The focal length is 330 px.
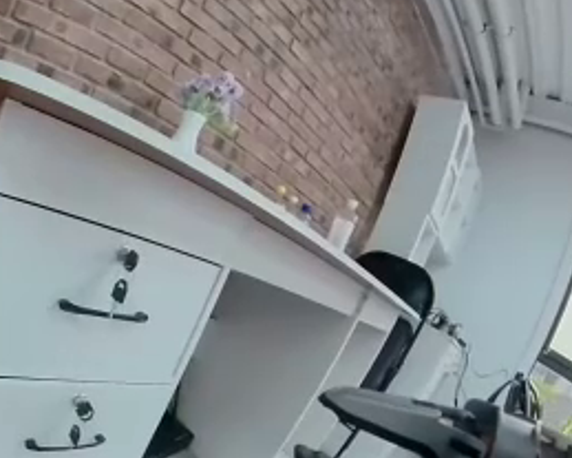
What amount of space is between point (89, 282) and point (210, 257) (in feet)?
0.535

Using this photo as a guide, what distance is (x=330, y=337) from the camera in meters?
0.863

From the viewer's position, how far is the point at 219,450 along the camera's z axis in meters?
0.884

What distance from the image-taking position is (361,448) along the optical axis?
4.955 ft

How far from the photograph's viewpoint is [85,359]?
305 mm

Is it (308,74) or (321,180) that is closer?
(308,74)

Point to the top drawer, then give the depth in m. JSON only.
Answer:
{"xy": [98, 293], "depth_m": 0.304}

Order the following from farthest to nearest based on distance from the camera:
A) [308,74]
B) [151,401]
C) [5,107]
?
[308,74], [151,401], [5,107]

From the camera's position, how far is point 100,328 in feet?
1.032

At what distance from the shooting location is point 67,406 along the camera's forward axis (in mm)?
292

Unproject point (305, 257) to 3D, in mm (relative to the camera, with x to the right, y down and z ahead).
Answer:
(35, 49, 610)

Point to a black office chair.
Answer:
[405,297]

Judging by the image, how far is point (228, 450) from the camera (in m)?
0.870

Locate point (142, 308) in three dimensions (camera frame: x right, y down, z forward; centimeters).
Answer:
(-16.1, 8.9, 35.5)

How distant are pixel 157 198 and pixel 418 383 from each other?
61.19 inches

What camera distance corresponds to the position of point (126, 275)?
12.94 inches

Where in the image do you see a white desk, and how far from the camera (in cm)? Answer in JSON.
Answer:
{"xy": [259, 348], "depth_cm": 95.5}

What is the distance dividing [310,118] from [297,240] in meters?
0.967

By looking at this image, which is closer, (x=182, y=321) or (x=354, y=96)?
(x=182, y=321)

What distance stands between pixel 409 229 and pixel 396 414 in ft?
5.600
